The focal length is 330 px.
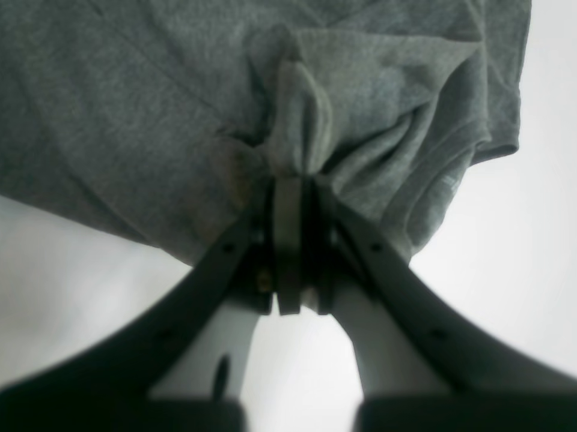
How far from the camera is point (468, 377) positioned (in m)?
0.048

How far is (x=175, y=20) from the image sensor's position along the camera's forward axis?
147mm

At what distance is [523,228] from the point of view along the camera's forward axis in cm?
27.0

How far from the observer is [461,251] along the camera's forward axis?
255 millimetres

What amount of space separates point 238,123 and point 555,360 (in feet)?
1.076

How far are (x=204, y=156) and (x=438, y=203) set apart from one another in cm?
11.5

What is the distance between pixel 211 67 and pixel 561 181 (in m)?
0.312

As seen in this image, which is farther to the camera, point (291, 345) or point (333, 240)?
point (291, 345)

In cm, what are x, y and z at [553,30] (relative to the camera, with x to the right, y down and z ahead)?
(24.6, -17.2, 29.1)

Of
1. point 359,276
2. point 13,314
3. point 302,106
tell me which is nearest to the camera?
point 359,276

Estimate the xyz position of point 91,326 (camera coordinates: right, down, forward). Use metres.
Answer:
(-0.113, 0.064, 0.194)

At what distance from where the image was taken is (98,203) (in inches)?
6.01

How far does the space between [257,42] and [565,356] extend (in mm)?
351

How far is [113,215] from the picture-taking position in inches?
6.08

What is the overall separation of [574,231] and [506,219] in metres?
0.078

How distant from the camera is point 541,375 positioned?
0.157 ft

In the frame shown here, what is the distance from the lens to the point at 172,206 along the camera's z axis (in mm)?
150

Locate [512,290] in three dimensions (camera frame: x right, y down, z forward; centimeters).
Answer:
(18.7, 6.2, 26.4)

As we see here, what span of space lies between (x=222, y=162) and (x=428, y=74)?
99 mm

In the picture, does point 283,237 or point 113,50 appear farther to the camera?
point 113,50

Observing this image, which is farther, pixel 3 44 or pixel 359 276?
pixel 3 44

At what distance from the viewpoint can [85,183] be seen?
0.486ft

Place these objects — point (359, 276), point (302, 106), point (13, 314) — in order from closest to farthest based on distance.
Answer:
point (359, 276) < point (302, 106) < point (13, 314)
